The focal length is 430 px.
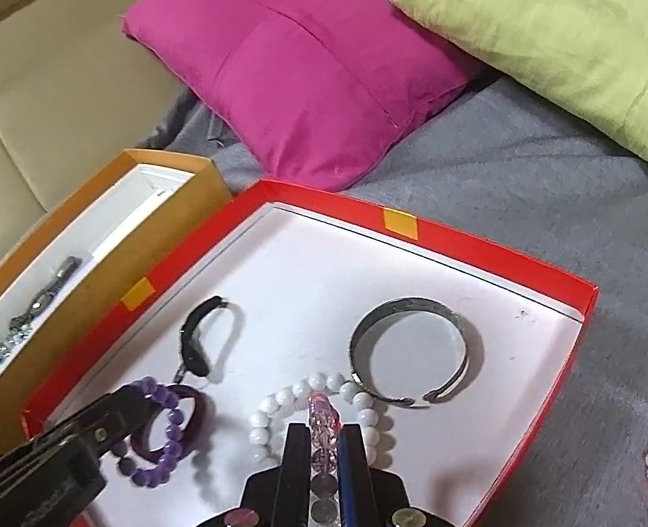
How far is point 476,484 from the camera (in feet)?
0.520

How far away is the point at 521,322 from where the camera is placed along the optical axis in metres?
0.208

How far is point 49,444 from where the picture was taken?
0.125 m

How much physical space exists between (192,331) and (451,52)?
1.154ft

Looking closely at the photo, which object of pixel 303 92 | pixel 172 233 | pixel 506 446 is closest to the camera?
pixel 506 446

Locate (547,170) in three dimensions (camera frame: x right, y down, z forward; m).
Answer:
(0.179, -0.080, 0.310)

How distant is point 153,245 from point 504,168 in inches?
10.93

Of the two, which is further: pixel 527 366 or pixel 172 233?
pixel 172 233

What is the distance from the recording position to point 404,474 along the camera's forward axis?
0.171m

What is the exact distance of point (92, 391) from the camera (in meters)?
0.268

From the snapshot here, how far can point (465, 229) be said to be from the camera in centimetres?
28.4

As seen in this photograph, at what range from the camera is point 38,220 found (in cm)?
42.4

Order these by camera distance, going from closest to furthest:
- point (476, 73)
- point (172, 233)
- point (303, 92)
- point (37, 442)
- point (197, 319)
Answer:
1. point (37, 442)
2. point (197, 319)
3. point (172, 233)
4. point (303, 92)
5. point (476, 73)

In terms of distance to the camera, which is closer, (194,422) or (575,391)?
(575,391)

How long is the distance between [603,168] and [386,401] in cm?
27.1

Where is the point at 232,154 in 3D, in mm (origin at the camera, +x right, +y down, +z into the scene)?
(-102, -125, 469)

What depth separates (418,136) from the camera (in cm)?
38.2

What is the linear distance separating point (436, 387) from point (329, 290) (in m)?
0.097

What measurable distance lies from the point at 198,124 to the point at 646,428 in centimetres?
51.9

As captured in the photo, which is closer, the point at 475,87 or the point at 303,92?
the point at 303,92

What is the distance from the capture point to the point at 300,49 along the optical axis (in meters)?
0.365

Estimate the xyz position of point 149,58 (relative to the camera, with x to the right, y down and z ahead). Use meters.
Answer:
(-0.231, -0.286, 0.502)

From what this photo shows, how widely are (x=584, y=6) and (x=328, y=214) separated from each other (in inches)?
11.41
